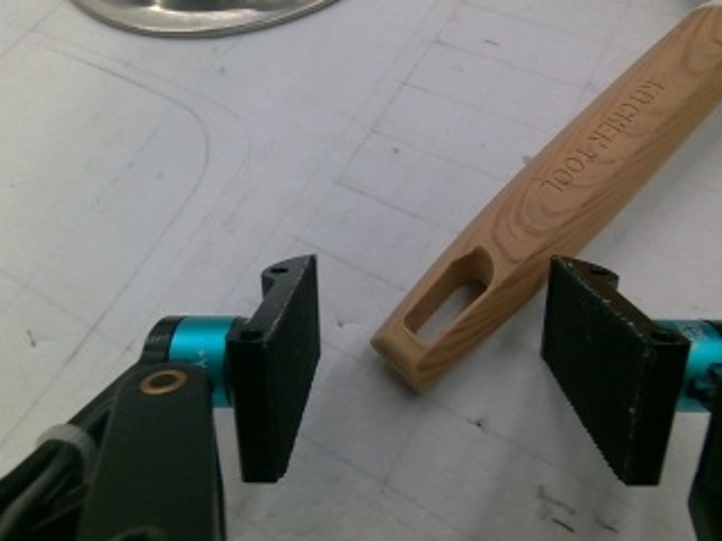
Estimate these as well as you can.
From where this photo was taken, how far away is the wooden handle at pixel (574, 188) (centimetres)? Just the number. 10.4
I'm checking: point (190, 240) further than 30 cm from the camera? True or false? False.
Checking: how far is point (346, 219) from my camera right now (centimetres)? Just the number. 12.9
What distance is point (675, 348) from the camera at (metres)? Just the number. 0.062
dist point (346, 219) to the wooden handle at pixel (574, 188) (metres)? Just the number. 0.056
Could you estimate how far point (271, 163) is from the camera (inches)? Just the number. 5.5
